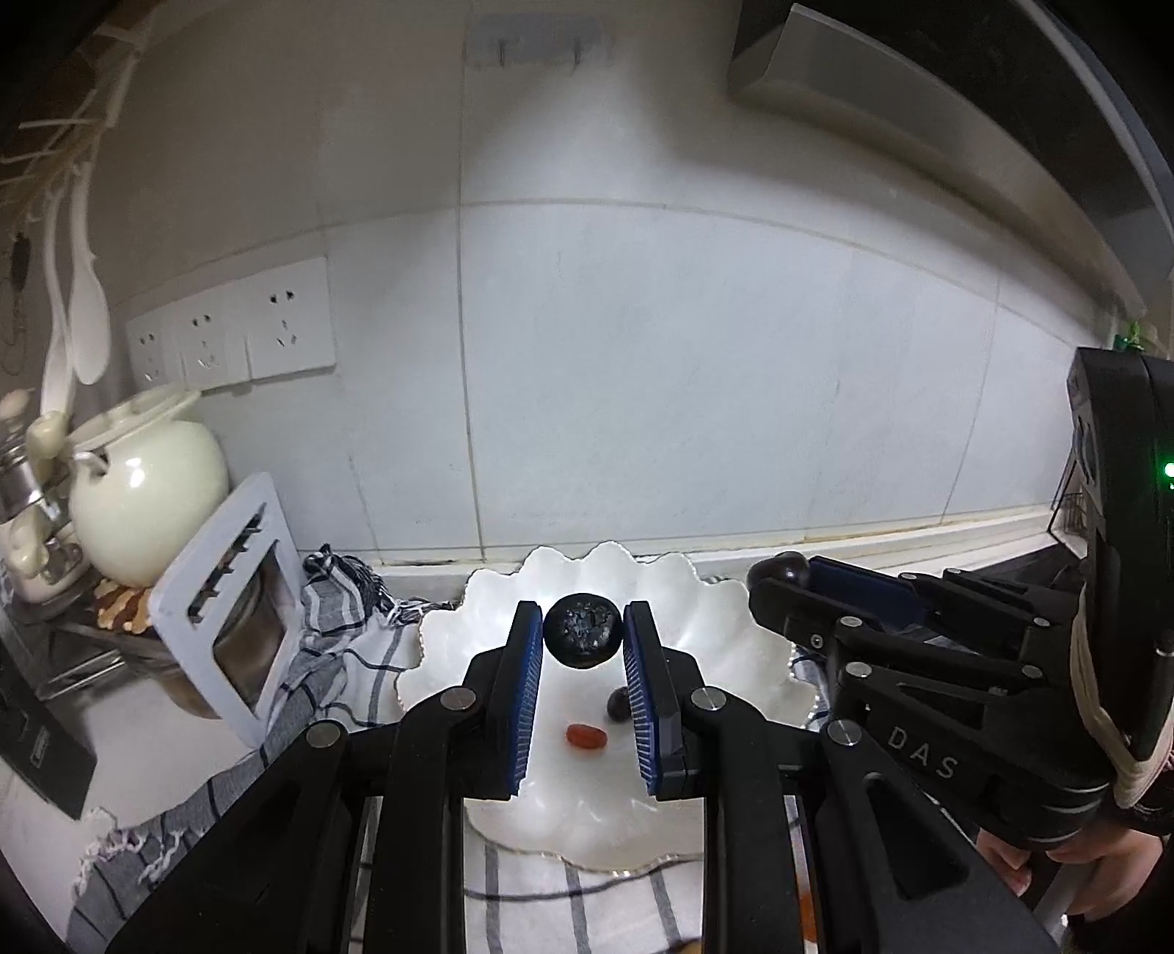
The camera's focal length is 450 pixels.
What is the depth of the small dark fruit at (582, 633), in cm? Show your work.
Real size ≈ 2.1 cm
Edges: (582, 594), (582, 668)
Size in pixels = 668 - 594 = 74 px
Depth = focal length × real size / size in pixels = 450 × 2.1 / 74 = 12.8 cm
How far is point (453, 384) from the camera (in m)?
0.335
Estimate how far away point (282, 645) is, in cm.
32.7
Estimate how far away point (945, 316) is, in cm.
33.2
